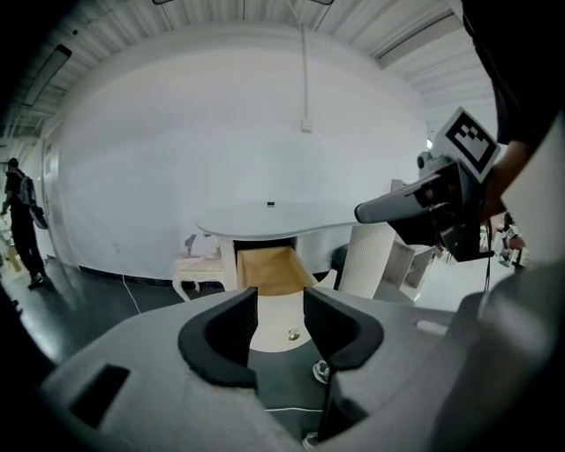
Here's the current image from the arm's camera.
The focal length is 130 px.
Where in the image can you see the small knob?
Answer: [292, 334]
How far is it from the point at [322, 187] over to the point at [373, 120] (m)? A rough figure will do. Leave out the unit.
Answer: 0.91
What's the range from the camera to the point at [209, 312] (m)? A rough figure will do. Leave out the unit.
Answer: 0.06
